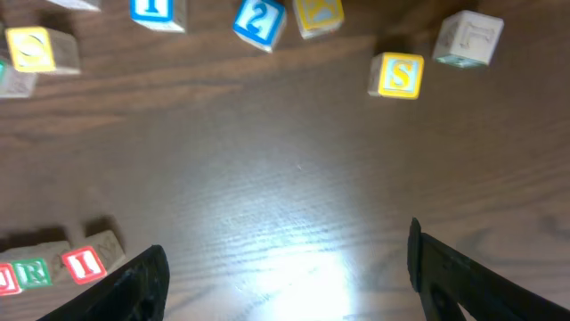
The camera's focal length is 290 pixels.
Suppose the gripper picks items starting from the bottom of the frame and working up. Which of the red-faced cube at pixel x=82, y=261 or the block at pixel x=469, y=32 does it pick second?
the block
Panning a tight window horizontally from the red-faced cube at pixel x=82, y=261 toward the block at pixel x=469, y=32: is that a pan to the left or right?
right
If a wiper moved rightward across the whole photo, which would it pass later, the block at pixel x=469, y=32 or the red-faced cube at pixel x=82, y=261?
the block
